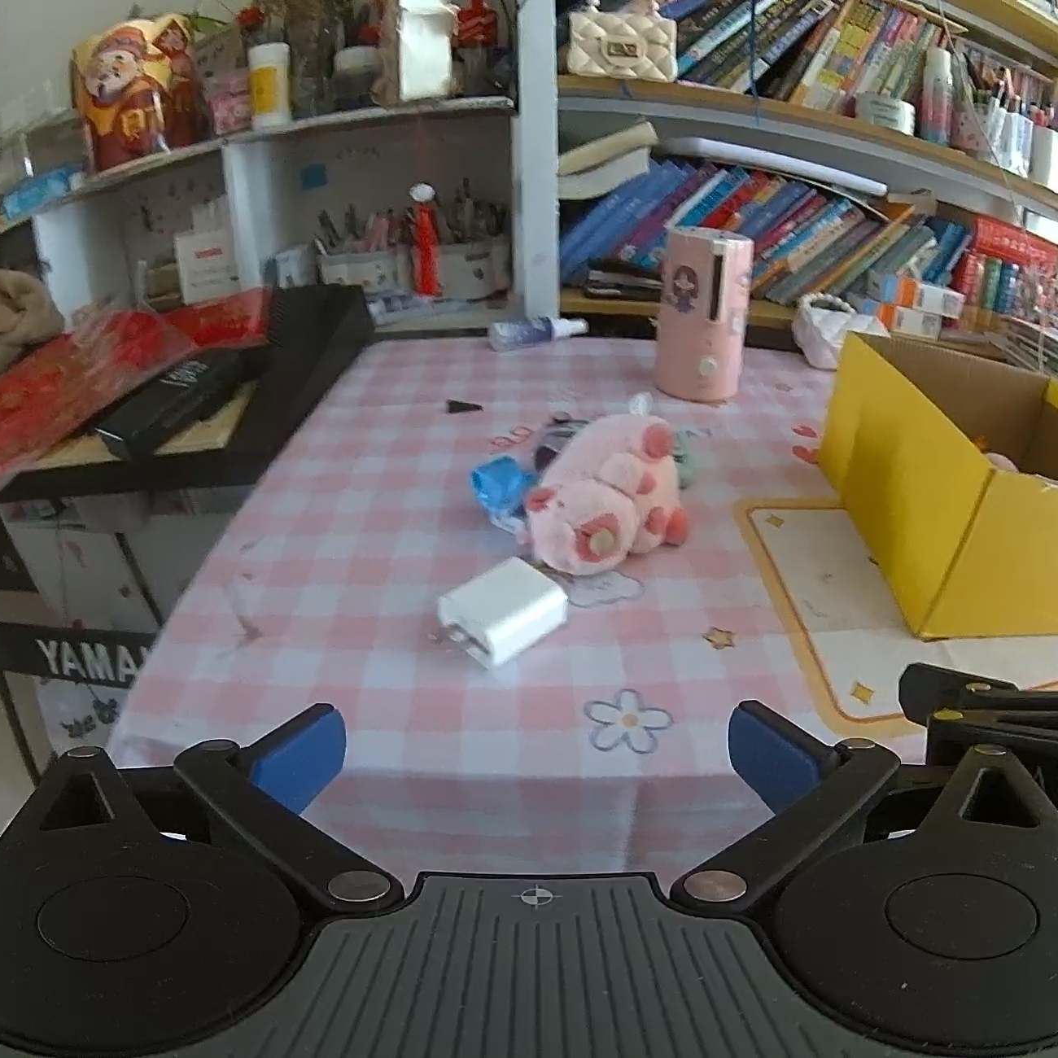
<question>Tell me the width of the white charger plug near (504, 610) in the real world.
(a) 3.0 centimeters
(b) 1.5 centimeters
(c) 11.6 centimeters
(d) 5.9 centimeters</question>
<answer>d</answer>
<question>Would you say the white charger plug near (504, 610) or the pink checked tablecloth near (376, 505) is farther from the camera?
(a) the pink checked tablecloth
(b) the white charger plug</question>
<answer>a</answer>
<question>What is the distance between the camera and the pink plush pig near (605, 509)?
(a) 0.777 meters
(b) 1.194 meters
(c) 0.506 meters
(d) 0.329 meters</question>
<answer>d</answer>
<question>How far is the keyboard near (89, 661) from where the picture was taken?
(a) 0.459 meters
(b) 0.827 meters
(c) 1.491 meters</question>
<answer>b</answer>
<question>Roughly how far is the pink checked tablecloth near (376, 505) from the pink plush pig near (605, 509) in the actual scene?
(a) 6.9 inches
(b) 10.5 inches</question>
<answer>a</answer>
